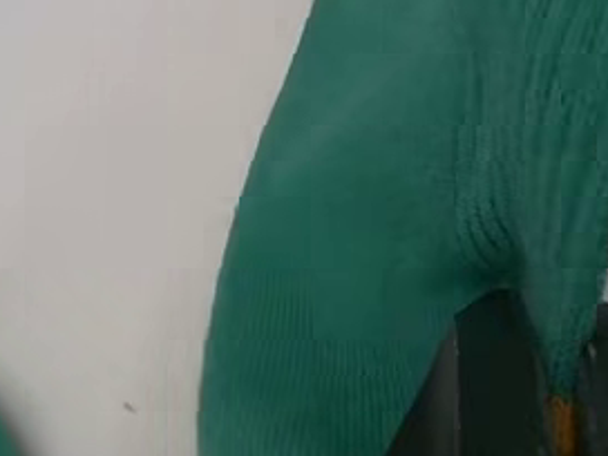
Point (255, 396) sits 5 inches from the camera.
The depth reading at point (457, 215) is 4 inches.
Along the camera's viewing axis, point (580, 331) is 3 inches out.
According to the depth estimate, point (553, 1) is 4 inches from the camera.
